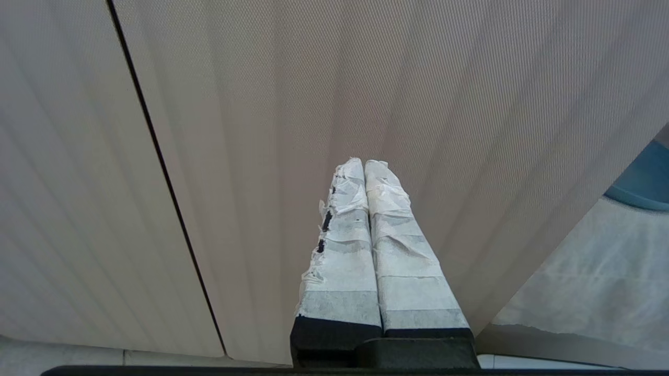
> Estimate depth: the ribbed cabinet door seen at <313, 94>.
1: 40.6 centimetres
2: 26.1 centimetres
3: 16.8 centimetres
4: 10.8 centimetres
2
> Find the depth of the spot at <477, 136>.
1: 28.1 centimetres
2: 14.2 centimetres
1
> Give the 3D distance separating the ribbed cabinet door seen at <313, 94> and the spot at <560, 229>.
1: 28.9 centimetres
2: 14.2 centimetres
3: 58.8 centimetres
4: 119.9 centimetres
1
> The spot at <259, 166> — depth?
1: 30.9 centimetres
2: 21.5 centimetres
1
